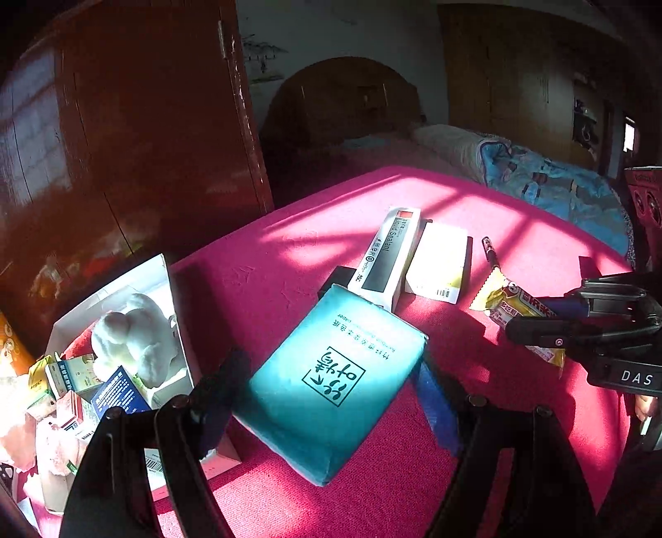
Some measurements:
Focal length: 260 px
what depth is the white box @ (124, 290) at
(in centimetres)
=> The white box @ (124, 290) sits about 29.2 cm away.
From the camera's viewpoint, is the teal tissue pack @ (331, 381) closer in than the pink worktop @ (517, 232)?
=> yes
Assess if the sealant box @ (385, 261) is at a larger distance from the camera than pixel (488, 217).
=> no
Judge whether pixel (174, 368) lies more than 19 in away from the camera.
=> no
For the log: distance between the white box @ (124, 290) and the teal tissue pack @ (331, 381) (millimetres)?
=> 368 mm
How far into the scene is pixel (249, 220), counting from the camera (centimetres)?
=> The camera is 42.4 cm from pixel (249, 220).
